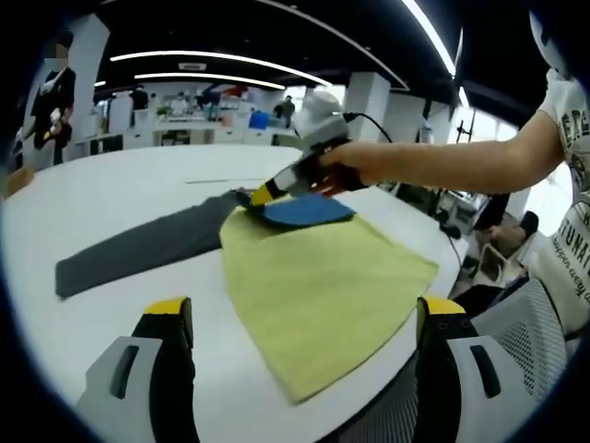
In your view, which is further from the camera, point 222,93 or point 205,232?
point 222,93

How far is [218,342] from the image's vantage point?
15.1 centimetres

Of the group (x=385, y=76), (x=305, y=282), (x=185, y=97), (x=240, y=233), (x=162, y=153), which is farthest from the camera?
(x=185, y=97)

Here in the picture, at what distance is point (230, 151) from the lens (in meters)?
0.87

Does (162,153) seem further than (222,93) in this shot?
No

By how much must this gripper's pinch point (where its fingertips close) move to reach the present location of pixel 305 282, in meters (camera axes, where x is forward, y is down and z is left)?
(0.129, 0.037, -0.006)

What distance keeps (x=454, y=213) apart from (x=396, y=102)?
3.60 meters

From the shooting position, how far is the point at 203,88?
426.9 cm

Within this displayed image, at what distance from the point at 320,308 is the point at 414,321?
5.43 inches

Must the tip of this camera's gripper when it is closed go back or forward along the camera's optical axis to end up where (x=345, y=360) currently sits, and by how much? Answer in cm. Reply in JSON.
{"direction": "forward", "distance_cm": 3.3}

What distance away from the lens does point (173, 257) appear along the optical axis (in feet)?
0.76

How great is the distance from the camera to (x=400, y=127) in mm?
3790

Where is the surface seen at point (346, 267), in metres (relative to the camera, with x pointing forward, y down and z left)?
(0.300, 0.079, -0.068)

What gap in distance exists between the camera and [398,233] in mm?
453

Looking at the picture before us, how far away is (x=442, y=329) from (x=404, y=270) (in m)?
0.28

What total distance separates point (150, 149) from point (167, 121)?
4988 mm

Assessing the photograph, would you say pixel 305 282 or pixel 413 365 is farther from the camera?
pixel 305 282

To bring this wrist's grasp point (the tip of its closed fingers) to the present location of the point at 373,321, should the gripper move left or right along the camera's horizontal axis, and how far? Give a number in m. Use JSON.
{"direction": "right", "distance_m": 0.091}

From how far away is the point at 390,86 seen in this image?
3.50m

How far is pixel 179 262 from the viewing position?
230 millimetres

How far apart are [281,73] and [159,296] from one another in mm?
6395

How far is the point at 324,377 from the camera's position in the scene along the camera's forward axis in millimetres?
139

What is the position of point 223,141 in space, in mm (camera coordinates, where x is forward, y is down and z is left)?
(2191, -956, 1003)

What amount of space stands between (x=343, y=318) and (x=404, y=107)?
16.249 feet

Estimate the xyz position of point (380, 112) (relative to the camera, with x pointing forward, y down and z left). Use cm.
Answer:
(368.7, -236.3, -173.0)

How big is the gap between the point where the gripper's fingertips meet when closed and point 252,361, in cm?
9.8

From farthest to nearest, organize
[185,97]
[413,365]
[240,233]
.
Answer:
[185,97] → [240,233] → [413,365]
